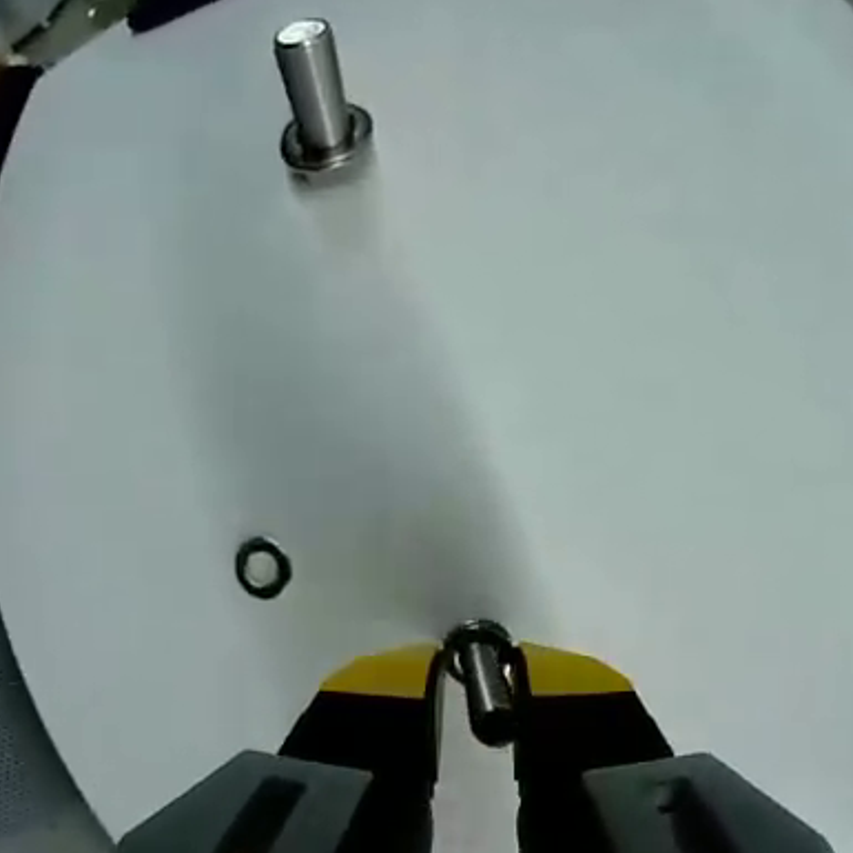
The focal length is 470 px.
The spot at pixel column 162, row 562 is 0 inches above the table.
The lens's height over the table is 5 inches.
